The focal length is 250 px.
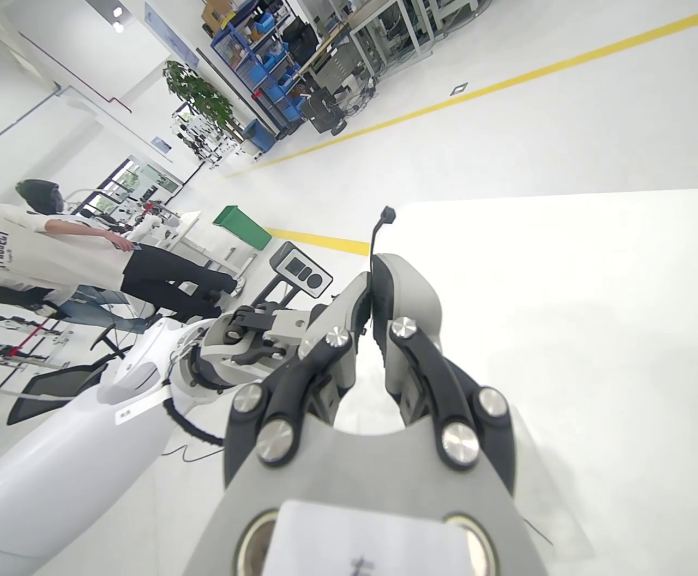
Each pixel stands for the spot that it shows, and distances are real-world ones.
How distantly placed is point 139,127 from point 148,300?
5234 mm

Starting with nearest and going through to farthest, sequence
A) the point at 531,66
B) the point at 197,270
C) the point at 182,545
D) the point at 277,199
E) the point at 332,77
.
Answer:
the point at 182,545
the point at 531,66
the point at 197,270
the point at 277,199
the point at 332,77

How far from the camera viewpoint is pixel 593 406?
219 millimetres

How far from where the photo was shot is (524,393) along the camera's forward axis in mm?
249

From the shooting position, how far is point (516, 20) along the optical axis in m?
2.207

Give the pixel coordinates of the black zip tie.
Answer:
[372, 239]

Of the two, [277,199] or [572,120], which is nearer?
[572,120]

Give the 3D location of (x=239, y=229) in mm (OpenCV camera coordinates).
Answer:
(-1264, -382, 2338)

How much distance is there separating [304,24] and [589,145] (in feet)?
14.252

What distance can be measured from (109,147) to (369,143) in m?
5.630

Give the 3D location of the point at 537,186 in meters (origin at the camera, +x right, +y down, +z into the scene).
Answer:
(0.811, -0.400, 1.174)

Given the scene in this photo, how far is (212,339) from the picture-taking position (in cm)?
19.0

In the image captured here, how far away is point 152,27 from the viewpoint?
3677 mm

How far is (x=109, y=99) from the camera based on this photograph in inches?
179.80

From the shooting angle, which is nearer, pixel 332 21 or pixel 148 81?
pixel 332 21

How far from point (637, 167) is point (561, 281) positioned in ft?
3.808

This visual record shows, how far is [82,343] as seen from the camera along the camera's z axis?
9.663ft

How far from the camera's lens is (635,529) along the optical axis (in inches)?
6.76
